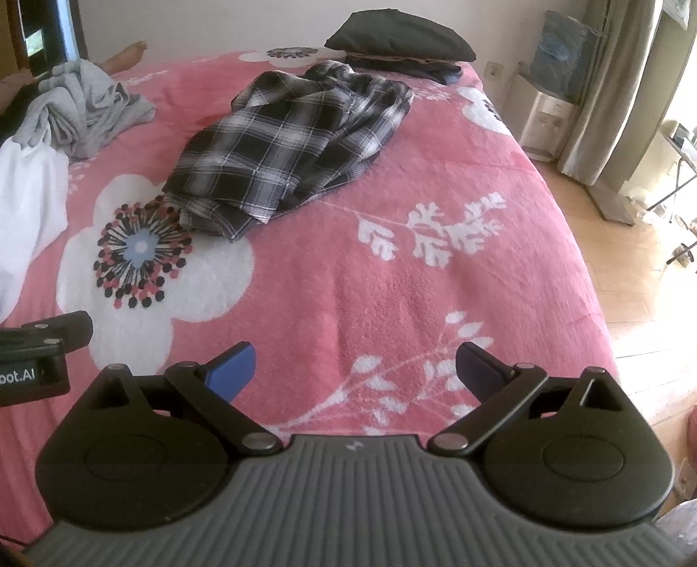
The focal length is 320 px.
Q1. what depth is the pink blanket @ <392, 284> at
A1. About 27.3 cm.

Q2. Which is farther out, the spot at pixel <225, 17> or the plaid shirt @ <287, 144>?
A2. The spot at pixel <225, 17>.

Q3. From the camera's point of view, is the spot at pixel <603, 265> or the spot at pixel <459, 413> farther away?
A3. The spot at pixel <603, 265>.

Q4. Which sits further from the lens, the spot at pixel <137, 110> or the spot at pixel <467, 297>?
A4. The spot at pixel <137, 110>.

